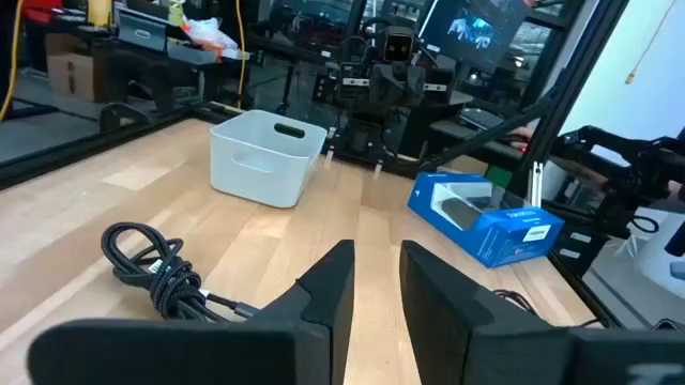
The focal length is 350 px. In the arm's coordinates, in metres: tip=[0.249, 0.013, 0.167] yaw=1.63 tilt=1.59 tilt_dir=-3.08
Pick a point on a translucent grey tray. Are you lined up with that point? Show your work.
Translucent grey tray: pixel (268, 158)
Where the gripper would land if lowered straight down: below the image
Error right in the image: about -0.097 m
Error up in the image: about 0.346 m
Image right, in the arm's axes = (cos(yaw), sin(yaw)) = (cos(1.63), sin(1.63)) = (-0.059, 0.998)
Image up, in the arm's axes = (-sin(yaw), cos(yaw)) = (-0.998, -0.059)
Move = error right * image right + error up * image up = -0.097 * (-0.059, 0.998) + 0.346 * (-0.998, -0.059) = (-0.340, -0.117) m
New position = tip + move = (0.249, 0.013) + (-0.340, -0.117) = (-0.091, -0.104) m
Distance to move = sqrt((-0.340)^2 + (-0.117)^2) = 0.360 m
Lined up (within 0.02 m)? 0.360 >= 0.02, so no
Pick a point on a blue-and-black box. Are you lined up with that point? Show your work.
Blue-and-black box: pixel (487, 219)
Where the gripper would land if lowered straight down: below the image
Error right in the image: about 0.219 m
Error up in the image: about 0.357 m
Image right, in the arm's axes = (cos(yaw), sin(yaw)) = (cos(1.63), sin(1.63)) = (-0.059, 0.998)
Image up, in the arm's axes = (-sin(yaw), cos(yaw)) = (-0.998, -0.059)
Move = error right * image right + error up * image up = 0.219 * (-0.059, 0.998) + 0.357 * (-0.998, -0.059) = (-0.369, 0.197) m
New position = tip + move = (0.249, 0.013) + (-0.369, 0.197) = (-0.120, 0.210) m
Distance to move = sqrt((-0.369)^2 + 0.197^2) = 0.418 m
Lined up (within 0.02 m)? 0.418 >= 0.02, so no
